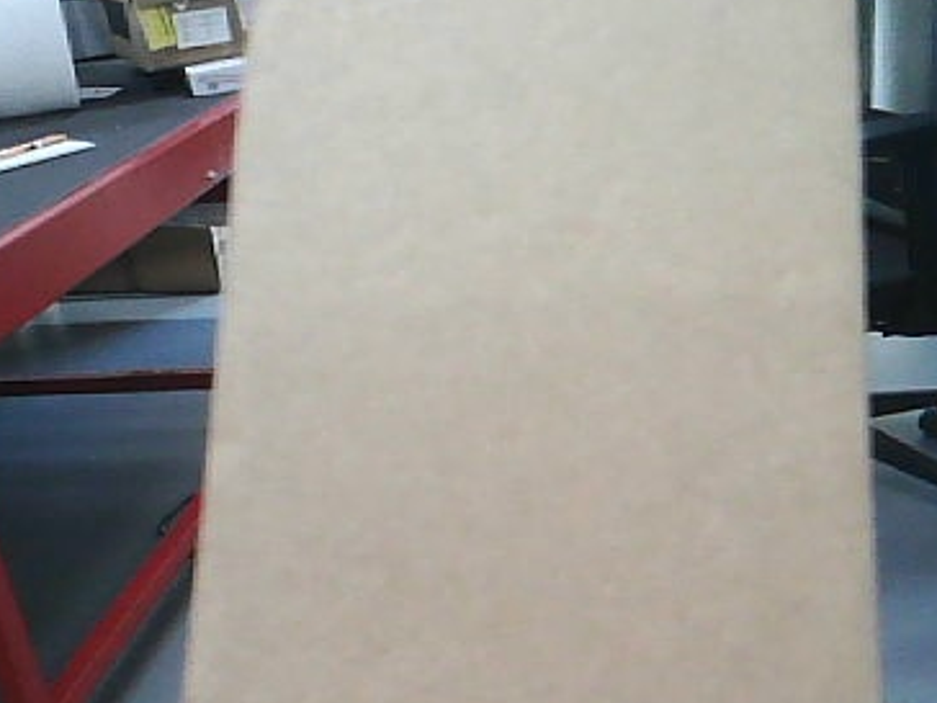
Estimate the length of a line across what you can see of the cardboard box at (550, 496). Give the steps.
Physical size ≈ 4.5 cm
Edge pixels: (207, 496), (871, 496)
Size in pixels = 871 − 207 = 664 px
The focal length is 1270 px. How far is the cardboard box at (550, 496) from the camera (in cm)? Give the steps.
Depth = focal length × physical size / size in pixels = 1270 × 4.5 / 664 = 8.6 cm
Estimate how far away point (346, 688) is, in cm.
8.3
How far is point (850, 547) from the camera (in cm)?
8.5
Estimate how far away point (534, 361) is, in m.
0.087
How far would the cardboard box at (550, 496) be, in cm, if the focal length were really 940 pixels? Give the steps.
Depth = focal length × physical size / size in pixels = 940 × 4.5 / 664 = 6.4 cm
